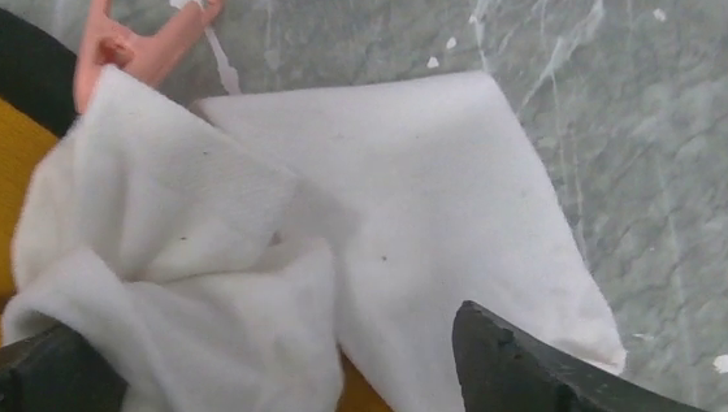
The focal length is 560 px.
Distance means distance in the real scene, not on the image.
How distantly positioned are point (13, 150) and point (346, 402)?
11.2 centimetres

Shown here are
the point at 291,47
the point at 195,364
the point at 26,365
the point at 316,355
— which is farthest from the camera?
the point at 291,47

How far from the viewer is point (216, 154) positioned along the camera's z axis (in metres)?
0.139

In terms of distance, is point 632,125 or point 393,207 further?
point 632,125

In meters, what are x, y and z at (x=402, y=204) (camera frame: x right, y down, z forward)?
(0.012, 0.000, 0.179)

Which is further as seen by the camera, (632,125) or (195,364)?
(632,125)

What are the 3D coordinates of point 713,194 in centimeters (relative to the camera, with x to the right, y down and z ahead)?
(12.7, -0.4, 21.6)

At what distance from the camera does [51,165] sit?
0.131m

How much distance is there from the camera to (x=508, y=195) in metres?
0.186

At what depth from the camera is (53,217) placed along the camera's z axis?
129 mm

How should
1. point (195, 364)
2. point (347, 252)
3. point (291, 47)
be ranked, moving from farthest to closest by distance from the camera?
point (291, 47) → point (347, 252) → point (195, 364)

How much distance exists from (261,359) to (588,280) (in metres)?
0.112

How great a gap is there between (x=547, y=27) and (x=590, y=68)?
22mm

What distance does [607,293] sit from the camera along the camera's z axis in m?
0.200

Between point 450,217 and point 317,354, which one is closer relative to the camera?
point 317,354

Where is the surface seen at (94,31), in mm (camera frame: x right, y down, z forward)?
(-72, -46, 145)

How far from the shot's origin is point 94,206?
0.428ft

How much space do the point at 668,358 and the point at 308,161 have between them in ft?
0.460

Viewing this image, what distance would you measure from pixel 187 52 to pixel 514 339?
0.145m

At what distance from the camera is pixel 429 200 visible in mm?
181

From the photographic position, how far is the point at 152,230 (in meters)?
0.136

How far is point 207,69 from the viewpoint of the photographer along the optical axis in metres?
0.193

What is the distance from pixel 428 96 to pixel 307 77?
4.3 cm
